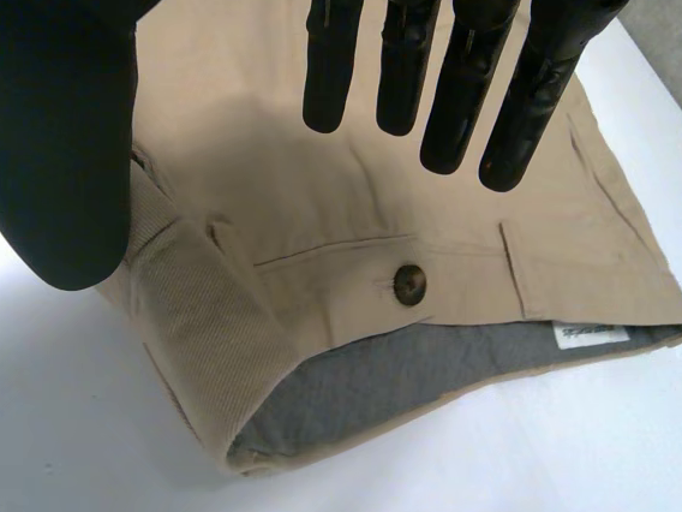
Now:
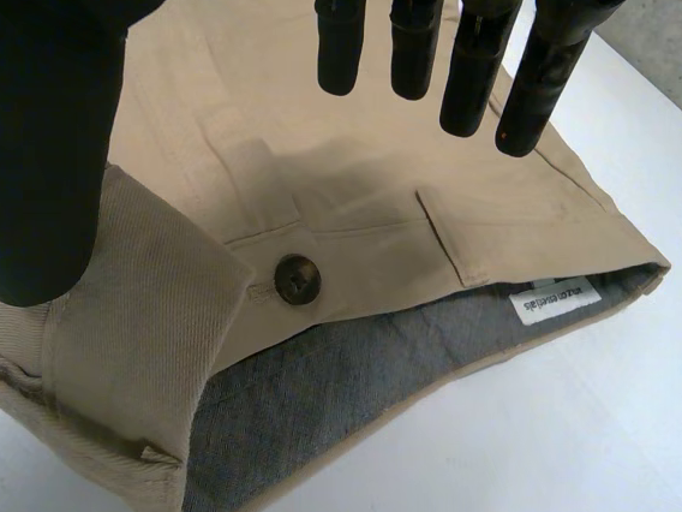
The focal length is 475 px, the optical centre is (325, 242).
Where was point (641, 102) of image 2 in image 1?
[663, 127]
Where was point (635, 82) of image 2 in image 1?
[662, 103]
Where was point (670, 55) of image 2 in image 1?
out of view
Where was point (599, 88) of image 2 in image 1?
[622, 106]
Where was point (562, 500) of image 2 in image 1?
out of view
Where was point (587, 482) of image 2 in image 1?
out of view
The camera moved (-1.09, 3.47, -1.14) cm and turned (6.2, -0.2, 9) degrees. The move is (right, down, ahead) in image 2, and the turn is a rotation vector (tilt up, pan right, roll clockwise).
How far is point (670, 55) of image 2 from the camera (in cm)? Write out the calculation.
Same point in image 1: out of view, so can't triangulate
Depth ~ 59.7 cm
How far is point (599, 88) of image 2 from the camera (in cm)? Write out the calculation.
Same point in image 1: (622, 106)
Lens distortion: small
Corrected for the turn = (622, 106) rotated by (-6.2, 0.2, -9) degrees = (595, 117)
Shift in y = 117 - 88 = 29 px
Pixels from centre = 117 - 242 = -125 px
Depth = (focal length * move down - pixels from centre * move ahead) / shift = (475 * 3.47 - (-125) * (-1.14)) / 29 = (1648.25 - 142.5) / 29 = 1505.75 / 29 = 51.9 cm
